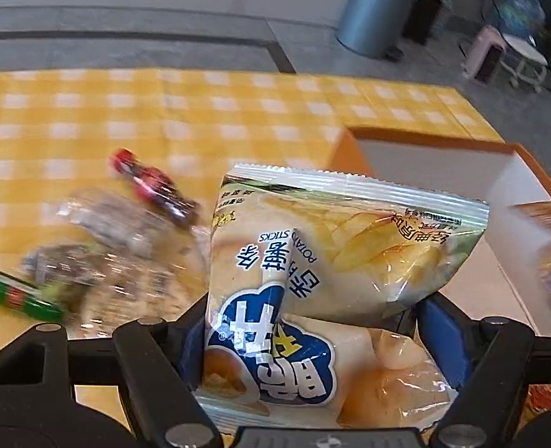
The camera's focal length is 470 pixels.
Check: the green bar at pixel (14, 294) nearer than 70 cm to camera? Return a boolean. True
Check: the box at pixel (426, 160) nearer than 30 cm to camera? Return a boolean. False
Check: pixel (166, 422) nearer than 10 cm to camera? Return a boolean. True
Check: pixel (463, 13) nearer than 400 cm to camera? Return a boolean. True
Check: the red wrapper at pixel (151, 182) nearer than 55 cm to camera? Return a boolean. True
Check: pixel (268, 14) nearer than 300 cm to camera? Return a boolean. True
